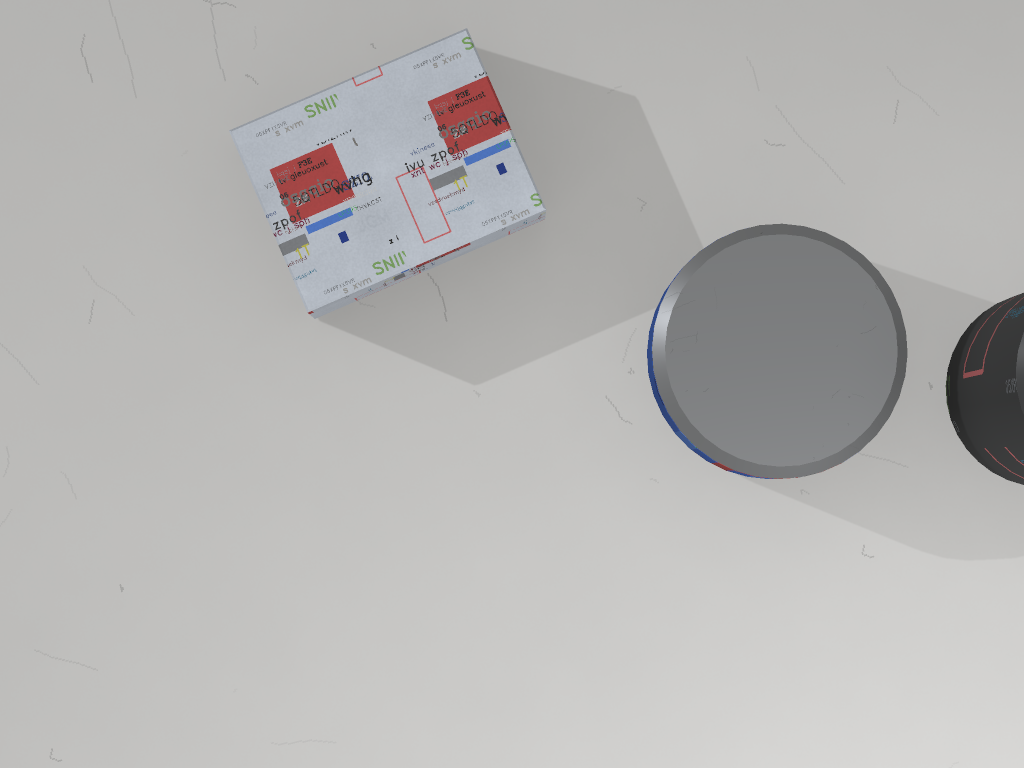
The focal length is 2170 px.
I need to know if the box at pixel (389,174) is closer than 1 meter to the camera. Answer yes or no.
Yes

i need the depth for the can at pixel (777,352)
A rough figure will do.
0.72 meters

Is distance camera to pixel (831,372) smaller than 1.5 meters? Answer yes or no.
Yes

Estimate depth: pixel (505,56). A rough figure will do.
0.76 meters

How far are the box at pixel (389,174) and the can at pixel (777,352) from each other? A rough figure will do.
0.14 meters

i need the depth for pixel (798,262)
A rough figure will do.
0.72 meters

